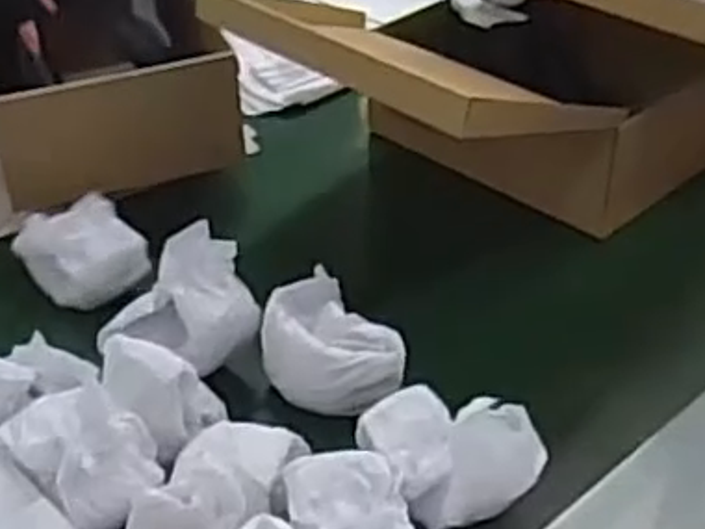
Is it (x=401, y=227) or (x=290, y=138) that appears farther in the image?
(x=290, y=138)

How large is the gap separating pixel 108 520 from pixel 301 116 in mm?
710

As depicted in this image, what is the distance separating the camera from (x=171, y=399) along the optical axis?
861 mm

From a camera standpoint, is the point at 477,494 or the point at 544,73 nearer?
the point at 477,494

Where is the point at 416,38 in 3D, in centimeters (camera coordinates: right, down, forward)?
(7.4, -26.3, 129.2)

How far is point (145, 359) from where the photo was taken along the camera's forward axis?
846 millimetres

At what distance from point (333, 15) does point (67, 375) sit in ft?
1.969

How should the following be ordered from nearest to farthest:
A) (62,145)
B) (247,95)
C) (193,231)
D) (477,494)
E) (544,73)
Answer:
(477,494)
(193,231)
(62,145)
(544,73)
(247,95)

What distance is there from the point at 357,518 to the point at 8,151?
556mm

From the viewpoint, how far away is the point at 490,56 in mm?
1239

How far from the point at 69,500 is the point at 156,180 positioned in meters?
0.474

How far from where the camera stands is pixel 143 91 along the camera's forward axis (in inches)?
44.62

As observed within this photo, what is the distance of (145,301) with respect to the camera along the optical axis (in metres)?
0.944

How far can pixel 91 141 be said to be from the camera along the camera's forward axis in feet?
3.722

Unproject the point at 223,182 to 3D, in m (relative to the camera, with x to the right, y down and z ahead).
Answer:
(-0.145, -0.092, 1.253)

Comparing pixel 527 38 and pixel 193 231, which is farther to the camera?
pixel 527 38

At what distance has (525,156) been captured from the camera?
3.945ft

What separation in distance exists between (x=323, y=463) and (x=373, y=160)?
21.73 inches

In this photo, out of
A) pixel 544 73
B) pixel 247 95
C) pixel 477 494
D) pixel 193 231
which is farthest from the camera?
pixel 247 95

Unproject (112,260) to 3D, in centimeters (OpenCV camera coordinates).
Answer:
(-21.8, -0.3, 101.3)

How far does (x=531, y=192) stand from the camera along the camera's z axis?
3.952 ft

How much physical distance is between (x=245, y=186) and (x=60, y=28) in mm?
281

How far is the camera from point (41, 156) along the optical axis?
1127 mm
